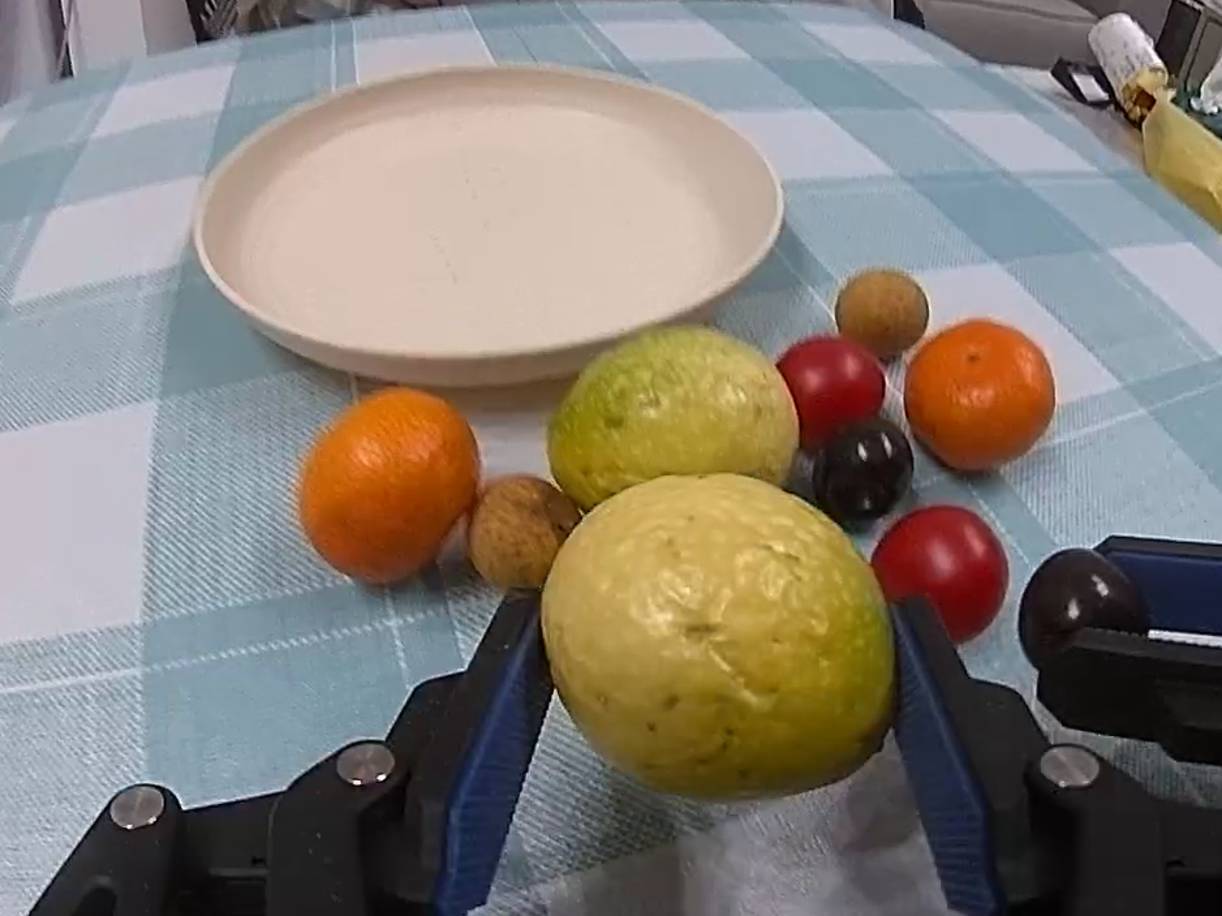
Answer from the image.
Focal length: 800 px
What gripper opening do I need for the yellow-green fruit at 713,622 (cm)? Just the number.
4.9
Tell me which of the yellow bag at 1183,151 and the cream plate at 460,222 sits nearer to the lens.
cream plate
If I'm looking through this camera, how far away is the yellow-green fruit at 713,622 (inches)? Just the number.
3.8
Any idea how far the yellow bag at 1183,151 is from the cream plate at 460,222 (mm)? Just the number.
616
